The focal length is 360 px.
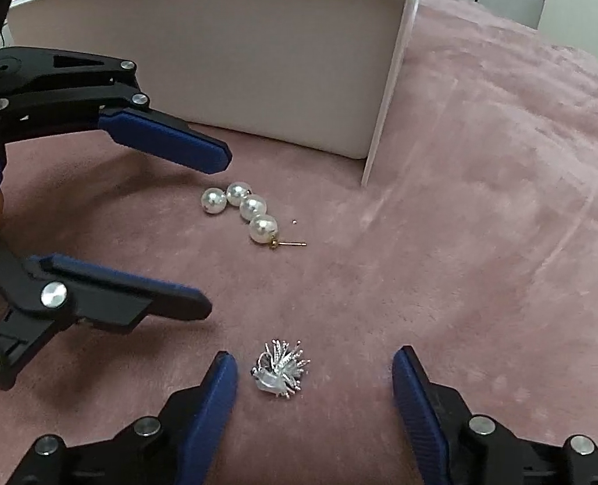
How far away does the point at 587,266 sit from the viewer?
130mm

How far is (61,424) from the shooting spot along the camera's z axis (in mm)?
99

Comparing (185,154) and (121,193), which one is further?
(121,193)

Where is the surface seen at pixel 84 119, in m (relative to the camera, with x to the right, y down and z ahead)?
(-0.087, -0.051, 0.120)

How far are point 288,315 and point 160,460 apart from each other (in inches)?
2.78

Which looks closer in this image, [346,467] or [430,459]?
[430,459]

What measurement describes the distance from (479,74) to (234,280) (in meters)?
0.276

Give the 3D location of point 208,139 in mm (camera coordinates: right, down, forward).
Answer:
(-39, -45, 146)

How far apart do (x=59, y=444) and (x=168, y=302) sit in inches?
2.11

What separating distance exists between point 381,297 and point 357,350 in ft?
0.077

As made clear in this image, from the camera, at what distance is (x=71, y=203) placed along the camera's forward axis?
0.164 meters

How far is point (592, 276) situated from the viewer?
0.415 ft

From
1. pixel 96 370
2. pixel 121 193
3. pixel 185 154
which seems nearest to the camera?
pixel 96 370

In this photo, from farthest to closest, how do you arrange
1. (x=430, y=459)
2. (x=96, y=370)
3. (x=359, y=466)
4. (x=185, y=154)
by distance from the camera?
1. (x=185, y=154)
2. (x=96, y=370)
3. (x=359, y=466)
4. (x=430, y=459)

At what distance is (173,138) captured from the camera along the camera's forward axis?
0.139 metres

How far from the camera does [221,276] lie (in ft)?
0.451

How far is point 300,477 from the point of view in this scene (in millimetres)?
92

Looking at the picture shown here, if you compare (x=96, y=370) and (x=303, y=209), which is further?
(x=303, y=209)

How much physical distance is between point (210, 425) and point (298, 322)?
51mm

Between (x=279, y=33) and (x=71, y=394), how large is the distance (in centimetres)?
17.1

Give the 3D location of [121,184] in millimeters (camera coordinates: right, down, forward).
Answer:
(-94, -32, 171)

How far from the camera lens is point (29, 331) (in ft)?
0.244

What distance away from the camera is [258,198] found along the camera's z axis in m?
0.158
